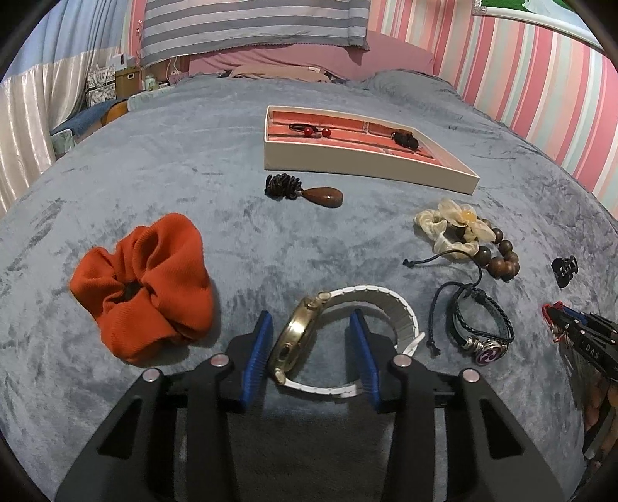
<question>Need to know the nearer one: the spot at pixel <274, 246> or the spot at pixel <150, 335>. Return JSON.</question>
<answer>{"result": "spot at pixel <150, 335>"}</answer>
<question>The spot at pixel <244, 62> vs the spot at pixel <406, 370>: is the first one nearer the camera? Return JSON.</question>
<answer>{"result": false}</answer>
<question>For this image, determine the depth of the spot at pixel <279, 364>. I need it in inches. Return JSON.</question>
<answer>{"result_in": 3.6}</answer>
<question>What's the camera's distance to the spot at pixel <362, 340>? I need it in inches. Return JSON.</question>
<answer>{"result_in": 3.6}</answer>
<question>How far away does the spot at pixel <492, 361> sit from the point where this was shot? I need it in inches. Return JSON.</question>
<answer>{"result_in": 4.7}</answer>
<question>Judging from the image, how far is the spot at pixel <362, 340> from the spot at pixel <274, 246>? I need it in inches. Return JSON.</question>
<answer>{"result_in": 4.0}</answer>
